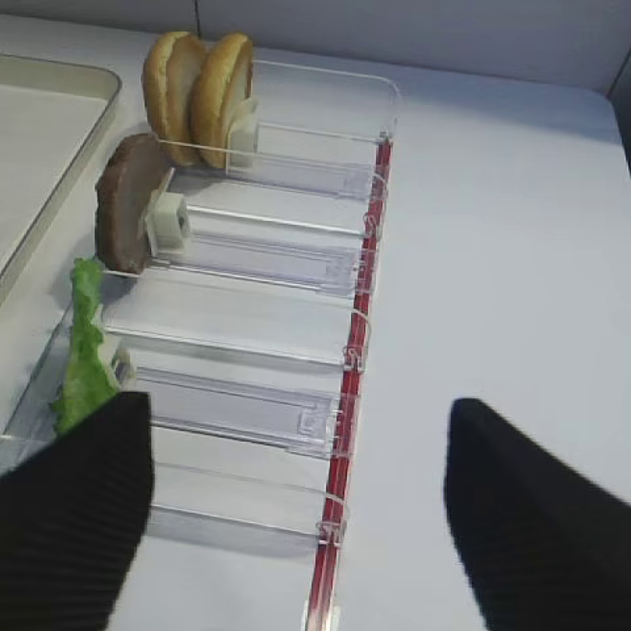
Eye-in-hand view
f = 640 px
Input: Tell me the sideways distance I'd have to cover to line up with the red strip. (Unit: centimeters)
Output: right 1.0 centimetres
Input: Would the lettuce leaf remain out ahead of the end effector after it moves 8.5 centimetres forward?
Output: yep
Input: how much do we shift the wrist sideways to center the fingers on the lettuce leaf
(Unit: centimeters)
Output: left 10.0 centimetres
